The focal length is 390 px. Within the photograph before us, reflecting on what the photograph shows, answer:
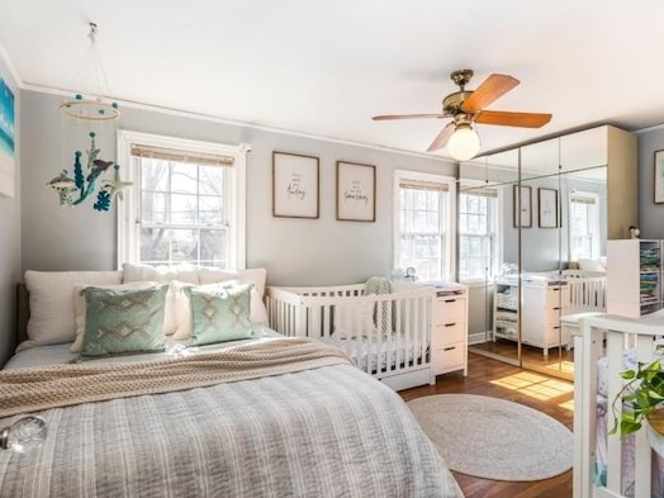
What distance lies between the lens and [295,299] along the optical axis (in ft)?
9.49

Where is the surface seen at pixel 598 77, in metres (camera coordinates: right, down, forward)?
(1.73, -1.11, 2.50)

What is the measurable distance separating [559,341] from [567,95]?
223 cm

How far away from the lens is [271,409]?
4.73 feet

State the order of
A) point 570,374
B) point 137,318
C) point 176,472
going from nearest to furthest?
point 176,472 → point 137,318 → point 570,374

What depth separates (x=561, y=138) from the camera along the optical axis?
142 inches

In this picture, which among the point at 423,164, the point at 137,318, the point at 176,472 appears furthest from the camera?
the point at 423,164

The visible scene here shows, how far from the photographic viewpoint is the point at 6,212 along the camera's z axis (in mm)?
2433

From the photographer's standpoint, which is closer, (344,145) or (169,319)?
(169,319)

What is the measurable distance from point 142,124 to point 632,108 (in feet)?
12.6

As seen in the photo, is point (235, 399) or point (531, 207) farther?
point (531, 207)

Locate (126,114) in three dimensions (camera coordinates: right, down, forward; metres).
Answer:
(-1.54, -1.01, 3.02)

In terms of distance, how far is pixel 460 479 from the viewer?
200 centimetres

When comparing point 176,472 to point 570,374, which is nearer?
point 176,472

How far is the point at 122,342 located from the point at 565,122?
377 cm

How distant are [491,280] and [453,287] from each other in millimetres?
1161

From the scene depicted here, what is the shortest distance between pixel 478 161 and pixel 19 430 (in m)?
4.62

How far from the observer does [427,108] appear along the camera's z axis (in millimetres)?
3082

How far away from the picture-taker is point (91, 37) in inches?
83.5

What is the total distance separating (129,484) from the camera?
1.14 meters

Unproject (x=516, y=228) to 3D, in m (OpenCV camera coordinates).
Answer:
(1.95, -0.21, 4.07)

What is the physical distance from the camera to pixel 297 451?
1379 millimetres

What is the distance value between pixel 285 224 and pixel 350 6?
2109mm
